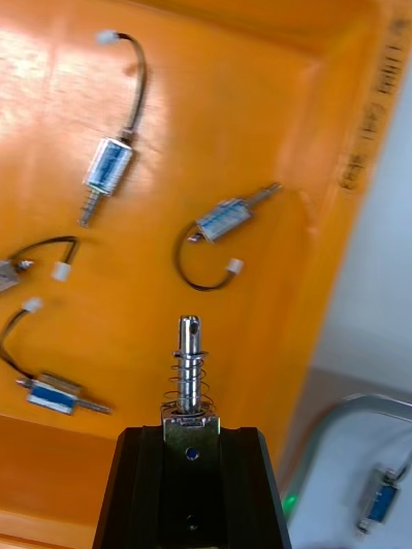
Query: Checking: how far is point <382, 390> from my camera right now?
Options: 595 mm | 280 mm | 131 mm
Result: 280 mm
Query: Estimate the distance from the camera to point <209, 168>.
Options: 238 mm | 381 mm
Result: 238 mm
Query: Range to point <369, 108>?
Options: 174 mm | 91 mm
Result: 174 mm
Query: What's the depth to point <114, 158>?
Options: 403 mm | 220 mm
Result: 220 mm
Query: Which is closer: point <36, 470>, point <397, 91>?
Options: point <397, 91> | point <36, 470>
Result: point <397, 91>
Query: How far is point <303, 32> from where the picture was taken?
Options: 344 mm | 127 mm | 209 mm
Result: 209 mm
